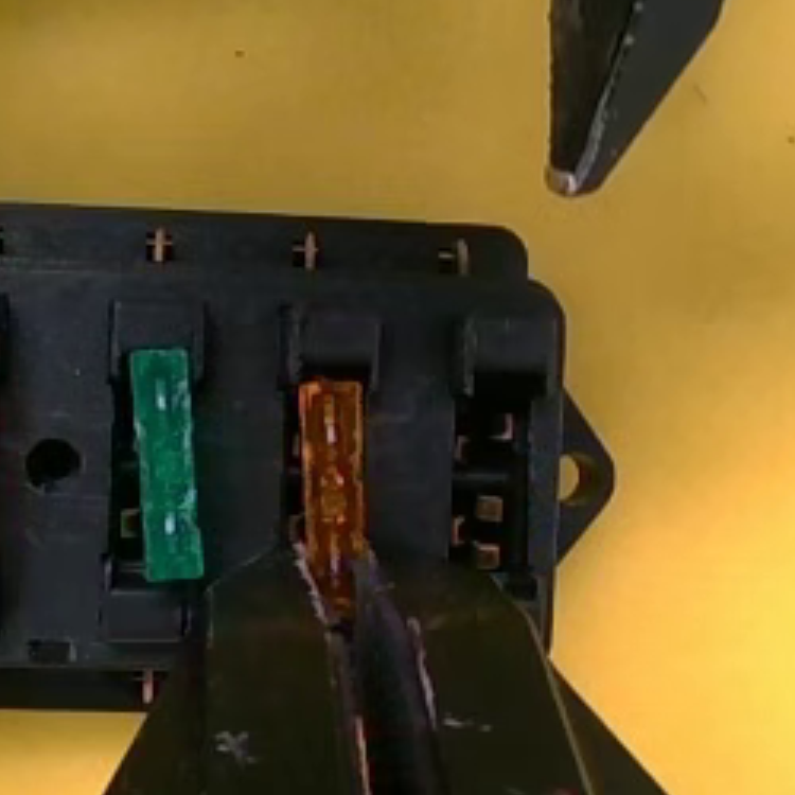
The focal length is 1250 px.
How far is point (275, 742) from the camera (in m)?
0.068
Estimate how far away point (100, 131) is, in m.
0.137
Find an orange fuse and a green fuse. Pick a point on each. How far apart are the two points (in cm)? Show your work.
Orange fuse: pixel (332, 405), depth ≈ 11.4 cm
Green fuse: pixel (163, 395), depth ≈ 11.4 cm
Gap across the image ≈ 1.5 cm
Depth gap = 11.4 - 11.4 = 0.0 cm
Straight-line distance = √(gap across the image² + depth gap²) = √(1.5² + 0.0²) = 1.5 cm
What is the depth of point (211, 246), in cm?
12.3
